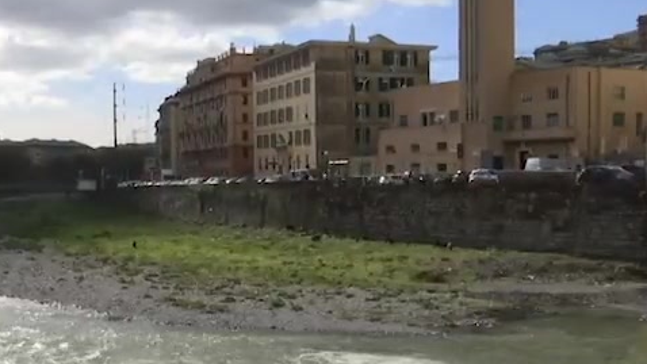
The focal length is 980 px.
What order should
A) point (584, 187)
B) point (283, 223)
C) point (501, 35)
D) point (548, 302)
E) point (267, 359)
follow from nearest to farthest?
point (267, 359)
point (548, 302)
point (584, 187)
point (283, 223)
point (501, 35)

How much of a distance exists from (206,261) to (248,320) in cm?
1740

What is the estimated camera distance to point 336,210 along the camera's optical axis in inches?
2245

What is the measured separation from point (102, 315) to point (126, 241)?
29.4 metres

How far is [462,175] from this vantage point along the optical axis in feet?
174

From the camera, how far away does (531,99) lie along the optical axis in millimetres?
73520

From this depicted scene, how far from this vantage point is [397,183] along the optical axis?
53326 mm

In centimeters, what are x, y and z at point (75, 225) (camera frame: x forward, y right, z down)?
(7706, -1995, 345)

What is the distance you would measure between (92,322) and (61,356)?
18.2 feet

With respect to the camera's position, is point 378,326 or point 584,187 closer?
point 378,326

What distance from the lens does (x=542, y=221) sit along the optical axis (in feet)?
145

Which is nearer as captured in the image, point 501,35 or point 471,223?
point 471,223

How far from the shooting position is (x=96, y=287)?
3590 centimetres

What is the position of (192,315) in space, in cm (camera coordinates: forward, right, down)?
(2870, -388, 399)

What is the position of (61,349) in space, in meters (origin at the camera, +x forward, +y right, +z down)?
(23.22, -6.39, 4.09)

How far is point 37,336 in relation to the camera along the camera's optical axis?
83.2 feet

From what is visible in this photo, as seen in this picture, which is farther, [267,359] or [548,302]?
[548,302]

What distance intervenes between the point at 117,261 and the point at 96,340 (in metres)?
22.0

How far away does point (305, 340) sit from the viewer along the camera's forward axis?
970 inches

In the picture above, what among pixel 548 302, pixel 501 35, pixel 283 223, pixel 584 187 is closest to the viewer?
pixel 548 302

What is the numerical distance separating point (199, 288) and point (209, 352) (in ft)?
41.0

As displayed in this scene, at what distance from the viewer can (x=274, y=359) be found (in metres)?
21.8

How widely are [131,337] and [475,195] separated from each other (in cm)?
2556
